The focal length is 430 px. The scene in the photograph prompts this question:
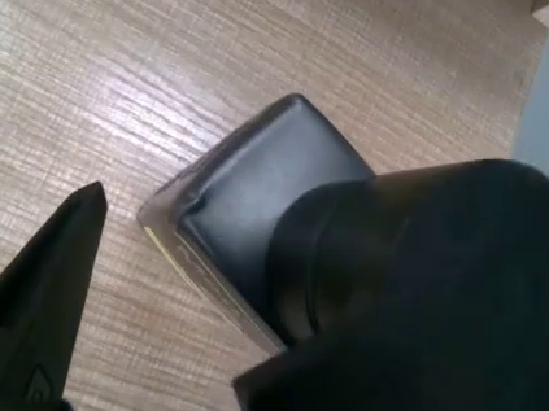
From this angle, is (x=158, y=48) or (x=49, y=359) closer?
(x=49, y=359)

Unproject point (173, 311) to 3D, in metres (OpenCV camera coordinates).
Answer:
(-0.040, 0.042, 0.165)

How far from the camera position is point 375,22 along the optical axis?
20.9cm

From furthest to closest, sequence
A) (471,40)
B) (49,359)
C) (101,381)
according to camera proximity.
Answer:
(471,40), (101,381), (49,359)

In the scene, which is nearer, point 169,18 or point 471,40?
point 169,18

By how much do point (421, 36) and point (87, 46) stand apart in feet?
0.513

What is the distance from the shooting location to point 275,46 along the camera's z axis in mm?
188

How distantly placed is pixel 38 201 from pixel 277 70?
0.111 m

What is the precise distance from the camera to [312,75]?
194 mm

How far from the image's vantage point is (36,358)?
7.4 cm

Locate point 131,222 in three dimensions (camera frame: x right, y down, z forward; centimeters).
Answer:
(-5.5, 0.7, 16.0)

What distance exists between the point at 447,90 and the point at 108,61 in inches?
6.37

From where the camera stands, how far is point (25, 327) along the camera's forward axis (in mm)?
71

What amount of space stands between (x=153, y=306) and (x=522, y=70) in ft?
0.736

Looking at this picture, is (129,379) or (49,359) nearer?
(49,359)

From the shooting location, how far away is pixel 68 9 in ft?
0.512

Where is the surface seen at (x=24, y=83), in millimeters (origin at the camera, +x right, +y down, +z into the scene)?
(-91, -45, 148)

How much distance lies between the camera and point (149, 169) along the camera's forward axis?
164 mm

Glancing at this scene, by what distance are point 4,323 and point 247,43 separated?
0.484 ft

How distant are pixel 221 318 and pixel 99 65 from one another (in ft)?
0.363

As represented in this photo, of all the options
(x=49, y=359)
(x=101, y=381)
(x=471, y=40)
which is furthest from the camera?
(x=471, y=40)

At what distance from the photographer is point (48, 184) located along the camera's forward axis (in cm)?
15.0

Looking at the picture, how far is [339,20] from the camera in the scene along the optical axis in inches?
7.93
